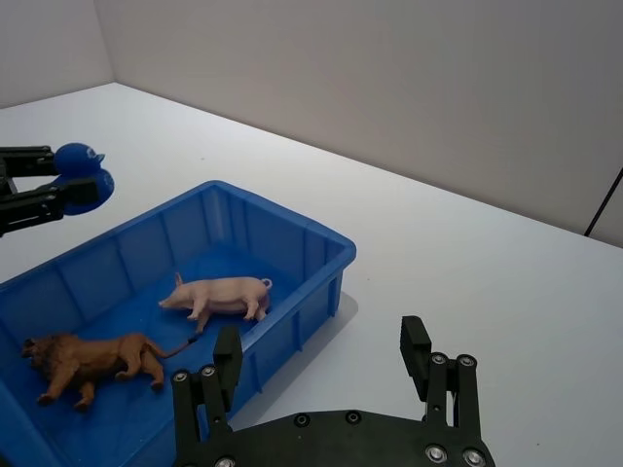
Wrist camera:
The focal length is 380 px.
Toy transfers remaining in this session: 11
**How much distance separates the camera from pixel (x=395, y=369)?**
11.9 inches.

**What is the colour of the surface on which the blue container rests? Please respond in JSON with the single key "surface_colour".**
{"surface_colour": "white"}

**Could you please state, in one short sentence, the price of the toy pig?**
The price of the toy pig cannot be determined from the photo.

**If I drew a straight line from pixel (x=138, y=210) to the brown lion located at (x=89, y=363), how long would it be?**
9.5 inches.

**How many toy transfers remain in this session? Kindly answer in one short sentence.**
There are 11 toy transfers remaining in this session.

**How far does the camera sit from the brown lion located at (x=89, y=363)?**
10.5 inches.

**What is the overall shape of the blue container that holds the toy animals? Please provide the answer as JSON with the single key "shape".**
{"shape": "rectangular"}

